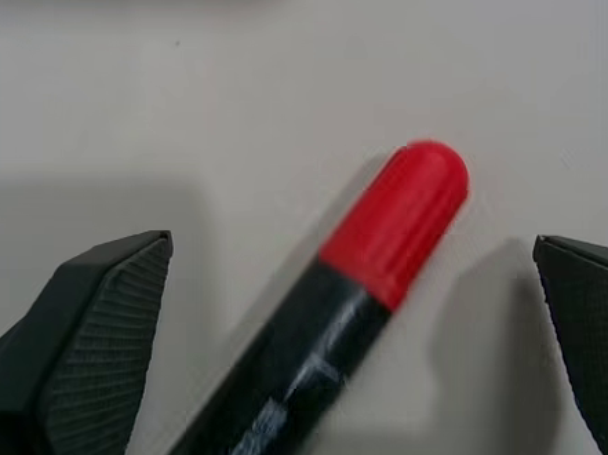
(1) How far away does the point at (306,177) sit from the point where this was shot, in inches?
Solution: 4.5 in
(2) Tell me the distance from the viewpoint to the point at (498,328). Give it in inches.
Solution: 4.0 in
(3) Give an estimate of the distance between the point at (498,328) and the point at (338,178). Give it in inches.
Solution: 1.7 in
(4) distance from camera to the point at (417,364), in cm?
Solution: 10.1 cm
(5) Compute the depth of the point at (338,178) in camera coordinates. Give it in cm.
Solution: 11.3 cm
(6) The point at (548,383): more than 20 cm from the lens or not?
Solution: No
